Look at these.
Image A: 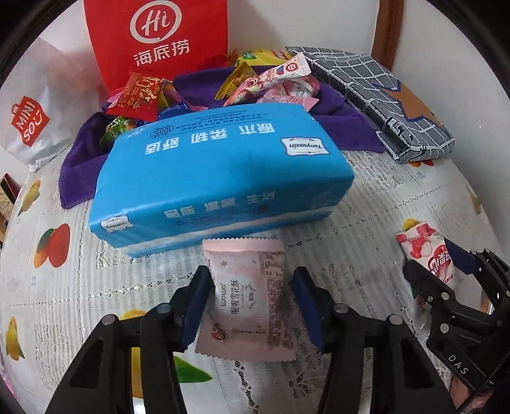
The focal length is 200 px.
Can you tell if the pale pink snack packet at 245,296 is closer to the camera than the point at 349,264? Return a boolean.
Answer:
true
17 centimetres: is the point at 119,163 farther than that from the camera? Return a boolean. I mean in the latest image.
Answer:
false
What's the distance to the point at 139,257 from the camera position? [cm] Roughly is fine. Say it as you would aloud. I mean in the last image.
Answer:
twelve centimetres
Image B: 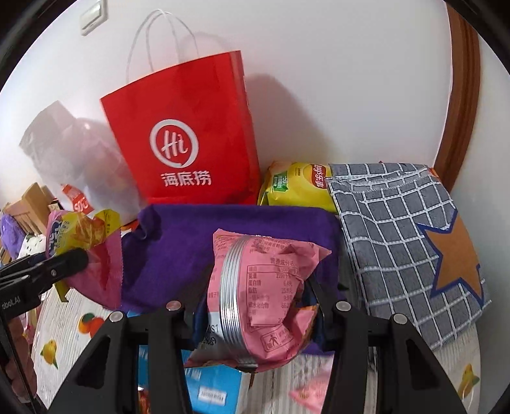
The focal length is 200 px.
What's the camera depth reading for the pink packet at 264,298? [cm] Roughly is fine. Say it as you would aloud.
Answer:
eight centimetres
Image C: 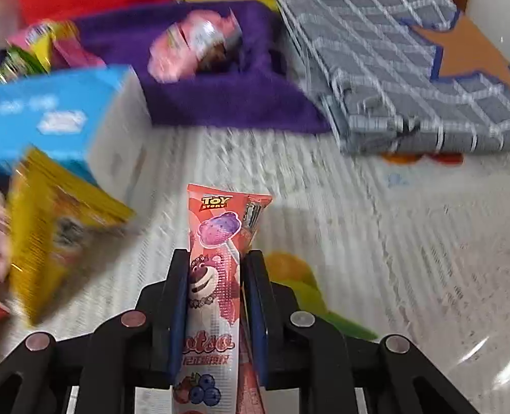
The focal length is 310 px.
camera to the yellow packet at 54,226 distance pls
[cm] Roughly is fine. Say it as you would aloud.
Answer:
twelve centimetres
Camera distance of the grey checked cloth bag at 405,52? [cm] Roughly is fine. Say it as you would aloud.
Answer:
twenty-six centimetres
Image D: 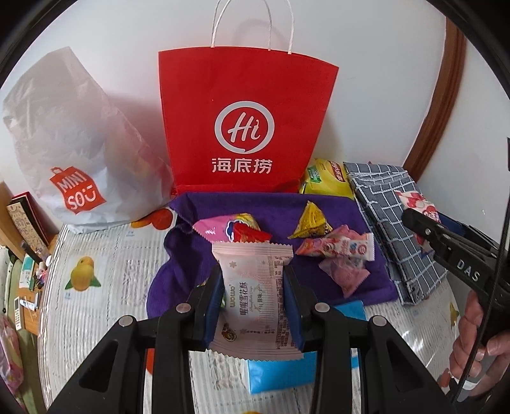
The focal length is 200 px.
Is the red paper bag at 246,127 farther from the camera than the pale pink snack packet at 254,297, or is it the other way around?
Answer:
the red paper bag
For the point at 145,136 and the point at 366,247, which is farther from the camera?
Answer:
the point at 145,136
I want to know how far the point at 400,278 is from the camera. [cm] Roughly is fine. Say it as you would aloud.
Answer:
twenty-seven centimetres
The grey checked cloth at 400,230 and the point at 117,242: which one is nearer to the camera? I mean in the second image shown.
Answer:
the point at 117,242
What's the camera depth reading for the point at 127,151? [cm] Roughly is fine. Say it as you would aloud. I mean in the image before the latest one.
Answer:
eighteen centimetres
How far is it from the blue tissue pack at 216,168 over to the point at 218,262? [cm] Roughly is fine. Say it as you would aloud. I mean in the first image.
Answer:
five centimetres
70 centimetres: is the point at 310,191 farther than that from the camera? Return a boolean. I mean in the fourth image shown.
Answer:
false
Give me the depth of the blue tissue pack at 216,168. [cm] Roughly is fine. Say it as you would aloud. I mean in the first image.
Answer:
nine centimetres
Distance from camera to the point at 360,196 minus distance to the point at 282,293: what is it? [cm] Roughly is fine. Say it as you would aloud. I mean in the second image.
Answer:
twenty-two centimetres
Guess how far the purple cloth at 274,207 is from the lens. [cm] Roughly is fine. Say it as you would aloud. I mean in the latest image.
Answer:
thirty-five centimetres
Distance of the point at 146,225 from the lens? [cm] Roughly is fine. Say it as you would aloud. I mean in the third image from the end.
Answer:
thirty-three centimetres
